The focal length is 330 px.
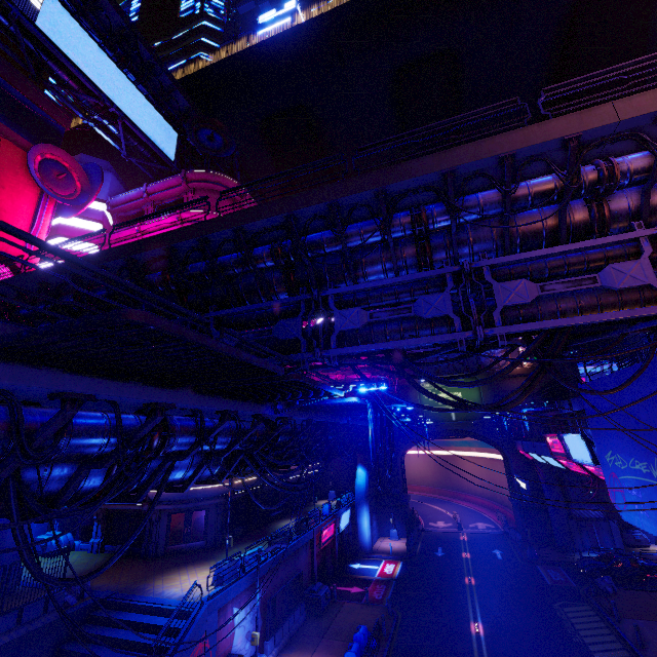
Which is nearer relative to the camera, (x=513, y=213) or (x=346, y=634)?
(x=513, y=213)

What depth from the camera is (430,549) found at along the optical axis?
3503cm

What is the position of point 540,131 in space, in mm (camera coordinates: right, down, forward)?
(5616, -5208, 8703)

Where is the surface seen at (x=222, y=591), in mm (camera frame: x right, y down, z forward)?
(-5135, 12725, 15875)

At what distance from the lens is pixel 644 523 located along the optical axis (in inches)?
513

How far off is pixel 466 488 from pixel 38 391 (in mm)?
67818

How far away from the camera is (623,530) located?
33.2 metres

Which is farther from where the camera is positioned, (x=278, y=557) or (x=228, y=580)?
(x=278, y=557)

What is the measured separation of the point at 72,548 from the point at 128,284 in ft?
100

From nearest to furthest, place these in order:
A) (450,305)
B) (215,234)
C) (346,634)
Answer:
(450,305)
(215,234)
(346,634)

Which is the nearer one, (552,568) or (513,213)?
(513,213)

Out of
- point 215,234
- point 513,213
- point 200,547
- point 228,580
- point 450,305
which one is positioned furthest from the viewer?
point 200,547

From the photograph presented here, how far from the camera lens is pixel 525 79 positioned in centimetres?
5584

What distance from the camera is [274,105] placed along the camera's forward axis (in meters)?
58.3

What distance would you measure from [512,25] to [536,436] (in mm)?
58160

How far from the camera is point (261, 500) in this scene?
31312mm

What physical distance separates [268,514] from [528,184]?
3205cm

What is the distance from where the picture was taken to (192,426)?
25.5ft

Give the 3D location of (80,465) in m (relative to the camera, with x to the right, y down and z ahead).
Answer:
(-4.49, 2.48, 5.95)

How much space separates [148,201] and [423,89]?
47.0 m

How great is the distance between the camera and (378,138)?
2576 inches

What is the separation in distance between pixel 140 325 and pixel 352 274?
9306mm

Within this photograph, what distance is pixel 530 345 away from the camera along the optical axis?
379 inches
